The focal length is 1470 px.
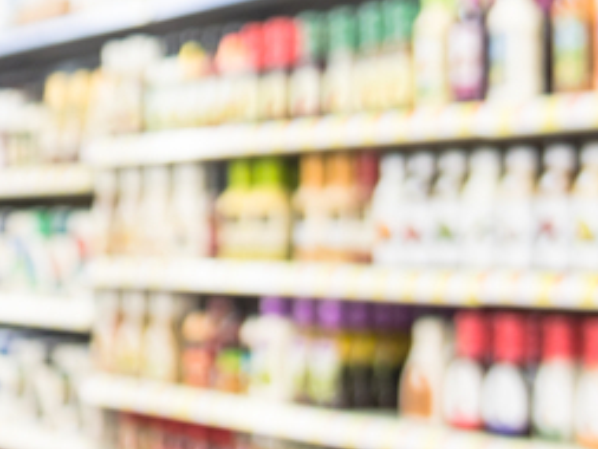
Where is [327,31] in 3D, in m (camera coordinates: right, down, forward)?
(0.05, -0.37, 2.85)

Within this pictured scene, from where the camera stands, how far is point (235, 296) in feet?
10.5

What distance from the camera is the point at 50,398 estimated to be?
3.55m

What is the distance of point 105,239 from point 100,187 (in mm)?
122

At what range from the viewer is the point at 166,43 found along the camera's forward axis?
3.51m

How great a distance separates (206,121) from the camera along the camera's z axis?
3.07 m

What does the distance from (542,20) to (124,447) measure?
1.38 m

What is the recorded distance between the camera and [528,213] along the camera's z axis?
2481mm

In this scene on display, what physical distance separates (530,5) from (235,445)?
1100mm

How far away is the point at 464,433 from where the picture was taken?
2.57 meters

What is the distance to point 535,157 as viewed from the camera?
2543 millimetres

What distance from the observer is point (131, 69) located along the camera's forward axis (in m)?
3.27

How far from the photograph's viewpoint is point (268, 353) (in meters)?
2.91

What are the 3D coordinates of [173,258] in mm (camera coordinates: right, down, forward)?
(-266, 73, 3131)

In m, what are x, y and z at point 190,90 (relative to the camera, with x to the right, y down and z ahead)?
(-0.23, -0.28, 3.12)

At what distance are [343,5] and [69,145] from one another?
2.57 feet

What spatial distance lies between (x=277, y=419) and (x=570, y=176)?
0.72 m

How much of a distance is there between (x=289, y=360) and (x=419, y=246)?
0.40m
